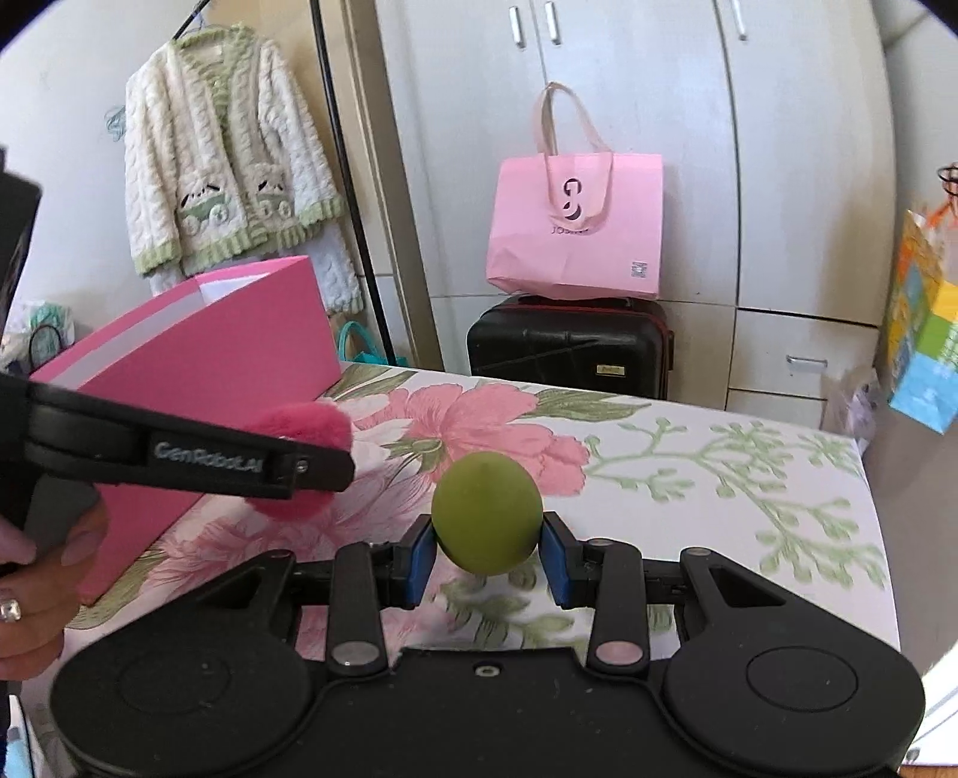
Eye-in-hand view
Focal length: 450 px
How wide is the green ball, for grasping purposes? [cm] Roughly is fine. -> Probably around 3cm.
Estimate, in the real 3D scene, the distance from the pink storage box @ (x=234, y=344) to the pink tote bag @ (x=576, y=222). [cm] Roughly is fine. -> Around 62cm.
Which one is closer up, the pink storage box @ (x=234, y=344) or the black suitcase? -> Closer: the pink storage box
